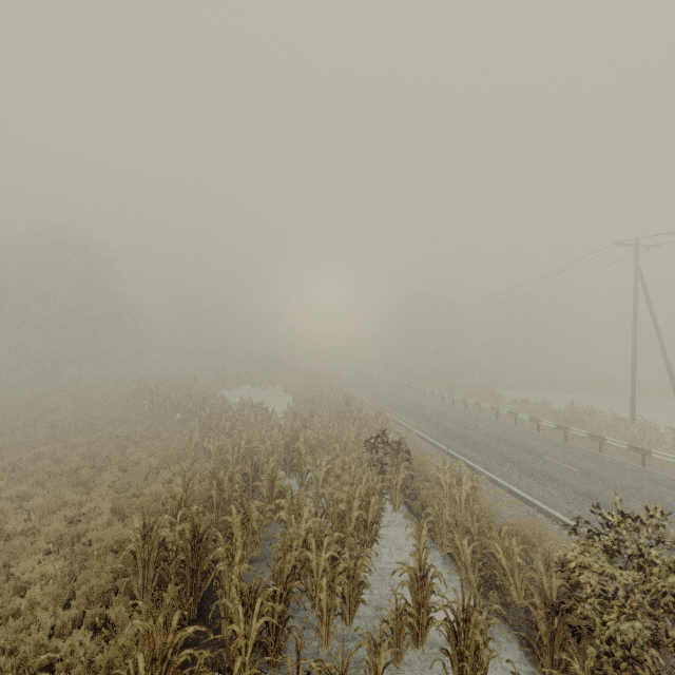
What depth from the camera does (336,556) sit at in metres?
6.35

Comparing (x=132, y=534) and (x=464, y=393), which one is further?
(x=464, y=393)

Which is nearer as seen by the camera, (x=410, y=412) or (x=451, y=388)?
(x=410, y=412)

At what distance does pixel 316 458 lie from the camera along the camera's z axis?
14.1 metres

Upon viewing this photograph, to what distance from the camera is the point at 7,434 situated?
55.5 ft

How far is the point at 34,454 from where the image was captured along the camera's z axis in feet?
47.2

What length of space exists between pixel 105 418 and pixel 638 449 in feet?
92.3

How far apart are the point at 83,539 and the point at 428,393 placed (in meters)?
34.3

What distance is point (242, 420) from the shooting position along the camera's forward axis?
1919cm

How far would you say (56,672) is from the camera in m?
4.89

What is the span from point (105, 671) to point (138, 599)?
4.71ft

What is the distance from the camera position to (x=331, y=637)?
5711mm

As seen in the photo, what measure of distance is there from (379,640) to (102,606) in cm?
505

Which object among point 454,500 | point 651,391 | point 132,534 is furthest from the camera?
point 651,391

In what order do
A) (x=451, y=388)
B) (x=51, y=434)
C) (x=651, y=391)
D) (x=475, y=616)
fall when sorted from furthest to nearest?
(x=651, y=391), (x=451, y=388), (x=51, y=434), (x=475, y=616)

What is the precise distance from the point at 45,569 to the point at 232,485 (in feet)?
13.3

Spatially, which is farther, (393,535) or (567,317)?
(567,317)

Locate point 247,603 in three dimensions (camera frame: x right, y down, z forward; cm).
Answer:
(-133, 392, 496)

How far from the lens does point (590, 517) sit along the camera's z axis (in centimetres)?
982

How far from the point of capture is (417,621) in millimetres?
5855
